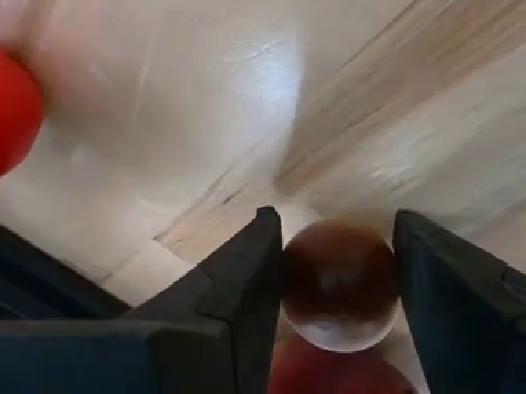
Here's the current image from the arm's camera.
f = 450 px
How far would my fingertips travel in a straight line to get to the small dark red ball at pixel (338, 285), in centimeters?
1.8
